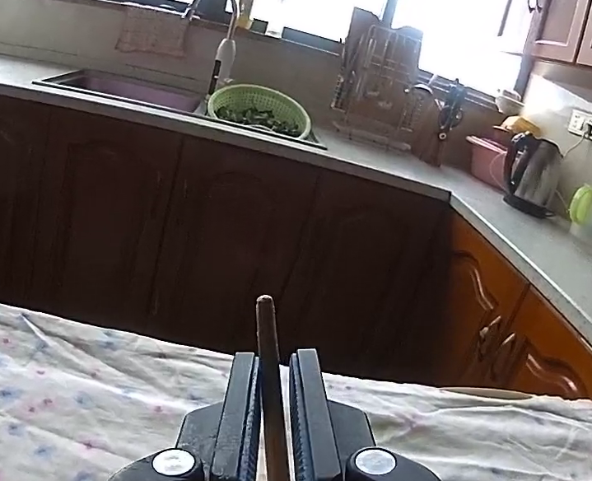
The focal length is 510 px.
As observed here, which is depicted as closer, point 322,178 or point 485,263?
point 485,263

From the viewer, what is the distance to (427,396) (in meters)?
0.501

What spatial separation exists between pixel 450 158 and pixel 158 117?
42.18 inches

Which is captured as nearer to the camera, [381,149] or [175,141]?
[175,141]

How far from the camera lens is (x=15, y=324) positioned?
1.342 feet

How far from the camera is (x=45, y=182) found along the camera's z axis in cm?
121.0

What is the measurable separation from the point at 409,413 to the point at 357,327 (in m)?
0.988

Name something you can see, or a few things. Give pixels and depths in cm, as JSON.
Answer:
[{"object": "cloth-covered worktop", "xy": [5, 436], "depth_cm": 30.0}]

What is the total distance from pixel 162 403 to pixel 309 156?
0.944m

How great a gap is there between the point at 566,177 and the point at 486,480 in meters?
1.495

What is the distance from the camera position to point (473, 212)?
118.8 centimetres

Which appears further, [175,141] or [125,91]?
[125,91]

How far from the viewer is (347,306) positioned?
4.653 feet

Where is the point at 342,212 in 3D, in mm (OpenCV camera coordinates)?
(119, -73, 1315)

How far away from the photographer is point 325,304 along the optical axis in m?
1.410

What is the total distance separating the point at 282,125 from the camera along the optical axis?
1491 millimetres

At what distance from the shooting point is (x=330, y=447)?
85 millimetres

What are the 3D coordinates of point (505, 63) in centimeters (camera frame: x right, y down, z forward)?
(89.2, -74.0, 192.4)
